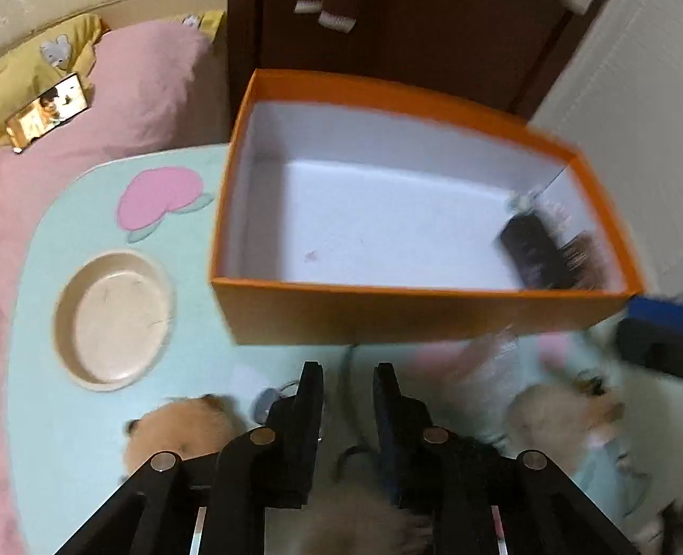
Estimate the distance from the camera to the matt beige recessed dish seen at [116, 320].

5.7 in

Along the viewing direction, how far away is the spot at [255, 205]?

8.3 in

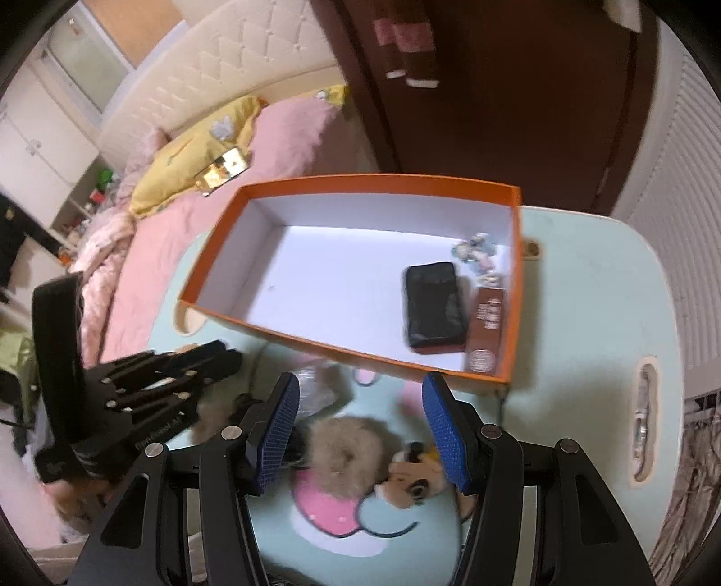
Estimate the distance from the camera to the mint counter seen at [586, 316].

6.8 in

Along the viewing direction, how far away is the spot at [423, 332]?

7.1 in

